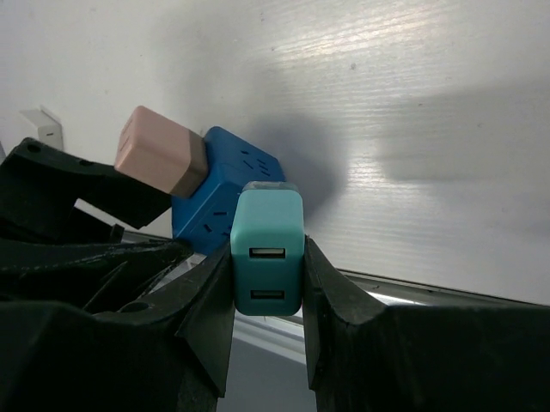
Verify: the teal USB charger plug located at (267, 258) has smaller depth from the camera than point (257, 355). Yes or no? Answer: Yes.
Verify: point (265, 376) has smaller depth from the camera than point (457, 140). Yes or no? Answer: No.
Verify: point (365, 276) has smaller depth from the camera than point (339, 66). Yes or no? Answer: No.
